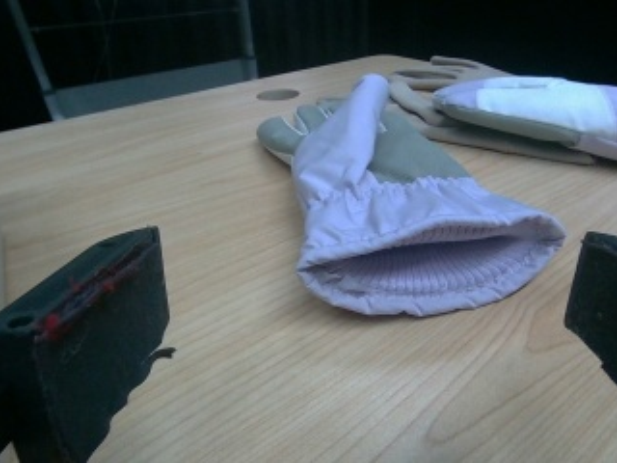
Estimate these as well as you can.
Camera distance of the lilac glove at pixel (402, 207) (cm)?
Answer:
18.6
Camera distance of pixel (132, 47) (cm)?
Answer:
121.0
Camera distance of pixel (216, 164) (cm)?
Answer:
33.1
Camera distance of pixel (481, 342) (cm)?
Answer:
16.5
